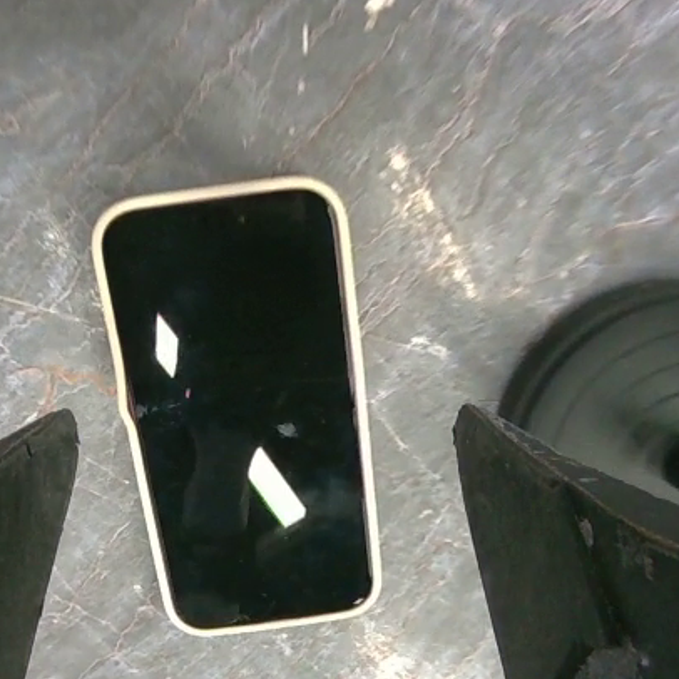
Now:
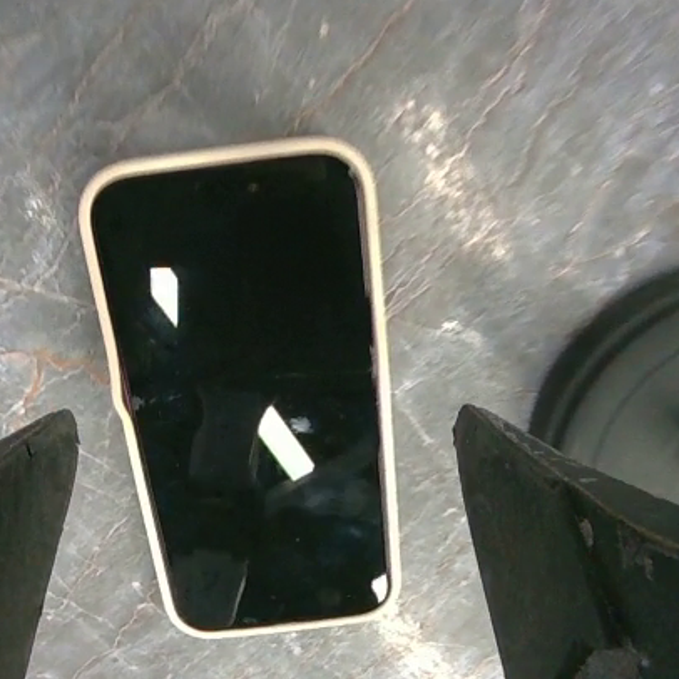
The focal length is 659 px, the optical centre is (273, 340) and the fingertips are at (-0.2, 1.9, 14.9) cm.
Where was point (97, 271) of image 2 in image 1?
[107, 293]
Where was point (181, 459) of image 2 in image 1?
[179, 462]
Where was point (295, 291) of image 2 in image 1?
[280, 310]
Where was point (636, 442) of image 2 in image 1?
[585, 441]
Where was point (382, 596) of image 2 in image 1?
[365, 594]
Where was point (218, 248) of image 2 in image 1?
[212, 272]
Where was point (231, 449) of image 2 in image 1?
[224, 453]
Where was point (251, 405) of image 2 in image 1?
[242, 412]
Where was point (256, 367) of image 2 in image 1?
[247, 377]
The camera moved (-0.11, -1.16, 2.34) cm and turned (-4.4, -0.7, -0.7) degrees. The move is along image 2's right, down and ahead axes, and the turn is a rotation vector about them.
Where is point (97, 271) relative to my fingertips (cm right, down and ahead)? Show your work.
Match in image 1: (107, 293)
Lens distortion: small
Corrected for the turn = (107, 293) rotated by (4.4, 0.7, 0.7) degrees = (115, 240)
Disparity in y = 240 − 271 = -31 px
Pixels from centre = 240 − 340 = -100 px
Depth = (focal length × move down − pixels from centre × move ahead) / disparity = (659 × (-1.16) − (-100) × 2.34) / (-31) = (-764.44 − (-234)) / (-31) = -530.44 / (-31) = 17.1 cm
Right of the camera = (x − centre x) × depth / focal length = (97 − 273) × 17.1 / 659 = -4.6 cm
Down from the camera = (y − centre y) × depth / focal length = (271 − 340) × 17.1 / 659 = -1.8 cm
From the fingertips = (right, down, depth) − fingertips = (-4.6, -1.8, 17.1) − (-0.2, 1.9, 14.9) = (-4.4, -3.7, 2.2) cm
Between the fingers? no
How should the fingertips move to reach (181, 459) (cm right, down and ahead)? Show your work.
Match in image 1: (179, 462)
Lens distortion: small
Corrected for the turn = (179, 462) rotated by (4.4, 0.7, 0.7) degrees = (187, 409)
Disparity in y = 409 − 459 = -50 px
Pixels from centre = 409 − 340 = 69 px
Depth = (focal length × move down − pixels from centre × move ahead) / disparity = (659 × (-1.16) − 69 × 2.34) / (-50) = (-764.44 − 161.46) / (-50) = -925.9 / (-50) = 18.5 cm
Right of the camera = (x − centre x) × depth / focal length = (181 − 273) × 18.5 / 659 = -2.6 cm
Down from the camera = (y − centre y) × depth / focal length = (459 − 340) × 18.5 / 659 = 3.3 cm
From the fingertips = (right, down, depth) − fingertips = (-2.6, 3.3, 18.5) − (-0.2, 1.9, 14.9) = (-2.4, 1.4, 3.6) cm
Between the fingers? no
